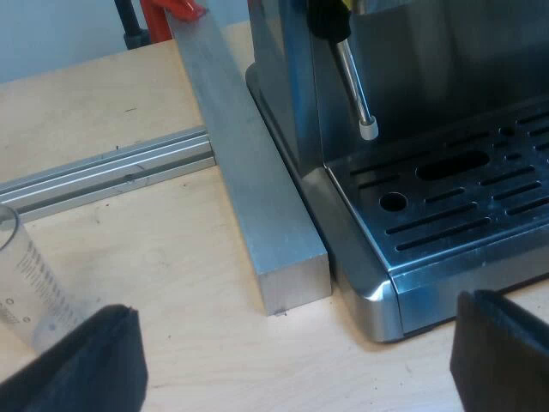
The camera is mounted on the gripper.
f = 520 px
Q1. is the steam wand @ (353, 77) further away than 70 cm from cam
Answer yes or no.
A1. no

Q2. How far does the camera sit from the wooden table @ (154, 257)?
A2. The estimated depth of the wooden table @ (154, 257) from the camera is 43.4 cm.

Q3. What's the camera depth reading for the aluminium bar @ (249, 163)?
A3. The distance between the camera and the aluminium bar @ (249, 163) comes out to 43.8 cm.

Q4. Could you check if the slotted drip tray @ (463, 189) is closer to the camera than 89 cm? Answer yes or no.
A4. yes

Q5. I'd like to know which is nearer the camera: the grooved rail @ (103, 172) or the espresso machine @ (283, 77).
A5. Between the espresso machine @ (283, 77) and the grooved rail @ (103, 172), the nearer to the camera turns out to be the espresso machine.

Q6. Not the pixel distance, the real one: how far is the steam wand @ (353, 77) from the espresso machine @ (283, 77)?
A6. The distance separating the steam wand @ (353, 77) and the espresso machine @ (283, 77) is roughly 5.1 cm.

